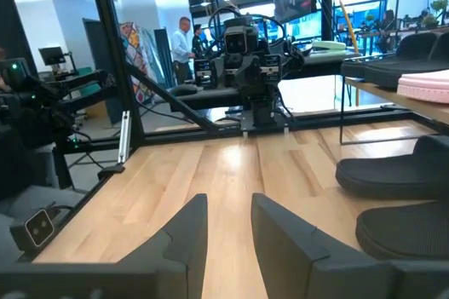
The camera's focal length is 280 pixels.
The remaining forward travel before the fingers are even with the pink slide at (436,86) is twenty-one centimetres.
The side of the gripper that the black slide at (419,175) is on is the right.
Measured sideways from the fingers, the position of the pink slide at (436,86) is twenty-four centimetres to the right.
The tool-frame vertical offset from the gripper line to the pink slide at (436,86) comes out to two centimetres up.
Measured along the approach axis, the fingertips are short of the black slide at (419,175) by twenty-six centimetres.
